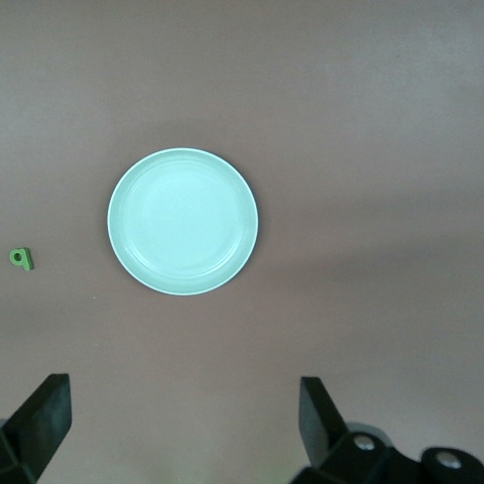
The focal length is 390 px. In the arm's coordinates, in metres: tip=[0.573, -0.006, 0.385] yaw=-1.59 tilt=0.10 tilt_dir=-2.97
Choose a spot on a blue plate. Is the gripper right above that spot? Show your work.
Blue plate: pixel (184, 219)
Spot straight below the gripper: (197, 226)
Gap right in the picture ≈ -0.018 m
Gap up in the picture ≈ 0.011 m
Picture right, in the arm's axes = (cos(yaw), sin(yaw)) = (cos(-1.59), sin(-1.59)) = (-0.019, -1.000)
Picture up, in the arm's axes = (-sin(yaw), cos(yaw)) = (1.000, -0.019)
Move = gap right * picture right + gap up * picture up = -0.018 * (-0.019, -1.000) + 0.011 * (1.000, -0.019) = (0.011, 0.018) m
Target = tip + move = (0.573, -0.006) + (0.011, 0.018) = (0.584, 0.012) m
Length of the move = sqrt(0.011^2 + 0.018^2) = 0.021 m
Lined up (within 0.02 m)? 0.021 >= 0.02, so no
